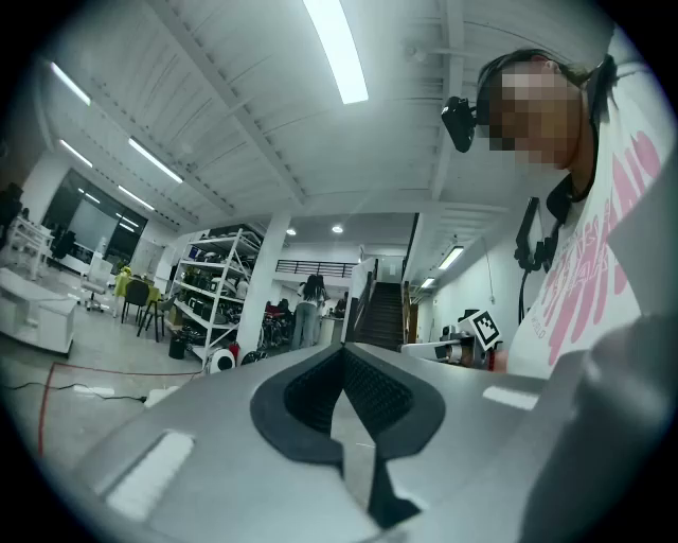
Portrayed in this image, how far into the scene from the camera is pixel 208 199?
97.41 inches

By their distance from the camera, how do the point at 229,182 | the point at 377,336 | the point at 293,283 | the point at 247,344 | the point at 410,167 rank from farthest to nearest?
1. the point at 293,283
2. the point at 377,336
3. the point at 229,182
4. the point at 247,344
5. the point at 410,167

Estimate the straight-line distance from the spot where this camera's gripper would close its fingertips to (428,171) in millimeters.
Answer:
2253

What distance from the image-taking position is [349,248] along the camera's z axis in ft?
27.55

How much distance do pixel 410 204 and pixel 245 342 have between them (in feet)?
9.93

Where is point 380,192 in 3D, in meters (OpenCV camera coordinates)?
(0.524, -1.123, 2.194)

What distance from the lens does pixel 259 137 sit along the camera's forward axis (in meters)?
1.42

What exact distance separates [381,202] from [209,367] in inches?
120.54

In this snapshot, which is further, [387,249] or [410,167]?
[387,249]

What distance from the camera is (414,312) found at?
3.29 metres

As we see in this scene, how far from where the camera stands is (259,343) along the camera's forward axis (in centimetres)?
228.3

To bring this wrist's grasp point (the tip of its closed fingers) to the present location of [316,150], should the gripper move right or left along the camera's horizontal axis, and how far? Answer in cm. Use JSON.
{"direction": "left", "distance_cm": 36.8}

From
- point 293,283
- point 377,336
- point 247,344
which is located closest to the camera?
point 247,344

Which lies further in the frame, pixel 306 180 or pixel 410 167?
pixel 306 180

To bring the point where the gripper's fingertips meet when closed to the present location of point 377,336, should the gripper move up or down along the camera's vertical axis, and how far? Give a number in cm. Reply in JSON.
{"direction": "down", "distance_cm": 178.0}

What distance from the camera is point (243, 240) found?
6.969 ft

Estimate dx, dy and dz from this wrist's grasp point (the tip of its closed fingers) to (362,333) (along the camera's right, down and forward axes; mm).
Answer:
(469, 1745, 4051)

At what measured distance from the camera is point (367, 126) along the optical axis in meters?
1.32

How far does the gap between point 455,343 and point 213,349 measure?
2797 mm

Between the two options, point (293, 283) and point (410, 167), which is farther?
point (293, 283)

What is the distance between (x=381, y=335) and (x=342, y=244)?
549.1cm

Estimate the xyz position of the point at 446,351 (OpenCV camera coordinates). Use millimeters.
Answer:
(168, 139, 221)

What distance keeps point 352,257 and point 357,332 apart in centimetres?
490.3

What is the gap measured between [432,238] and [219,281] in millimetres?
3610

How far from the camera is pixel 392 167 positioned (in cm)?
174.8

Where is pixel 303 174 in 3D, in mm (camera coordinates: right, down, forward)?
(-612, -1368, 2081)

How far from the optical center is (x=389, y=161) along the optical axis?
1.69 meters
